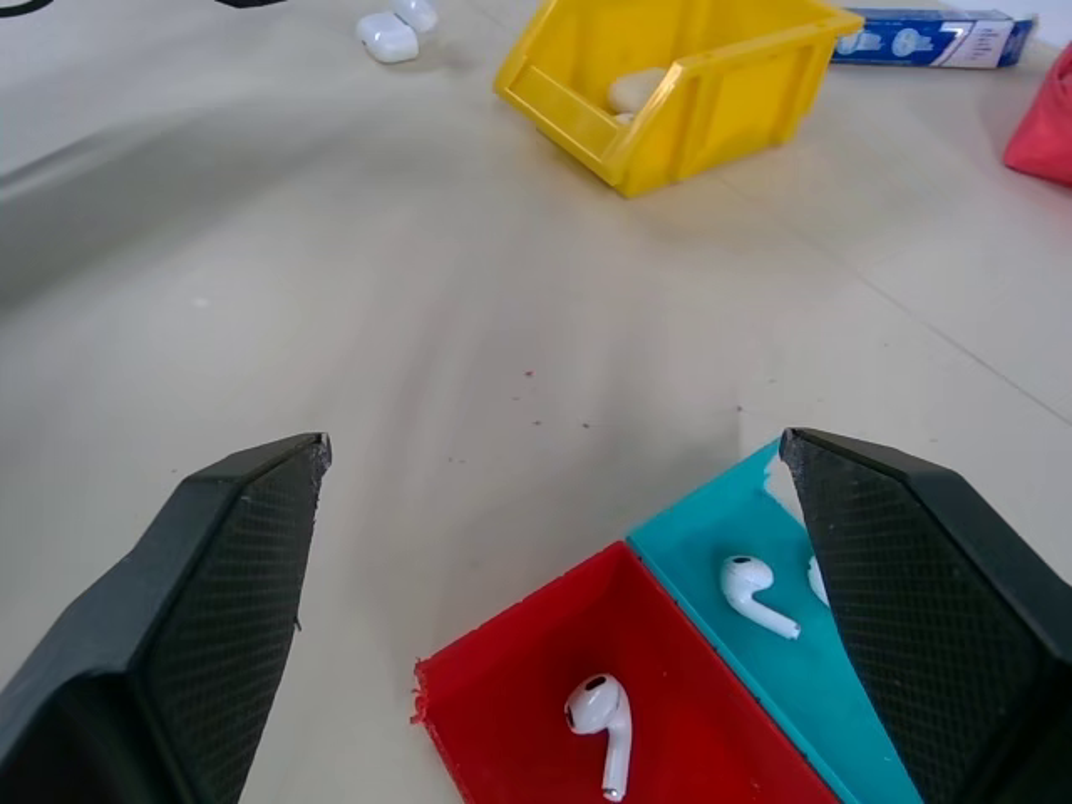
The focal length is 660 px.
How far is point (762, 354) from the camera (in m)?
0.30
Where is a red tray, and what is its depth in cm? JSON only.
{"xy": [533, 654], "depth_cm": 20.8}
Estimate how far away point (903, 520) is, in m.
0.07
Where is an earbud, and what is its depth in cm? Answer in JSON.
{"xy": [597, 707], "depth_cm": 18.5}
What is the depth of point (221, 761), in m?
0.07
